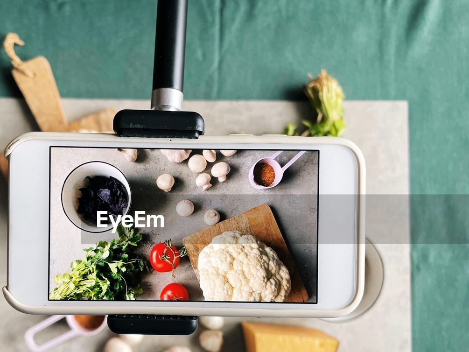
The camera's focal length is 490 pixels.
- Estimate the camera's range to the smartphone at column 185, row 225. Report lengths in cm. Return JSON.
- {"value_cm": 19.6}
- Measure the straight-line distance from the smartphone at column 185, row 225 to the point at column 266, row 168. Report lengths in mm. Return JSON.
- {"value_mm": 39}
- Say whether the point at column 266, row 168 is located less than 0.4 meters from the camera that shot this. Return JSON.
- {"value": true}
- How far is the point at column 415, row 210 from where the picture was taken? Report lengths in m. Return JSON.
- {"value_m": 0.270}
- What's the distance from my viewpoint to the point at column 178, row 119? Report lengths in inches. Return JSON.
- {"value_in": 6.7}
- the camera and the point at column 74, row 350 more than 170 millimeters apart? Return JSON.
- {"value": true}
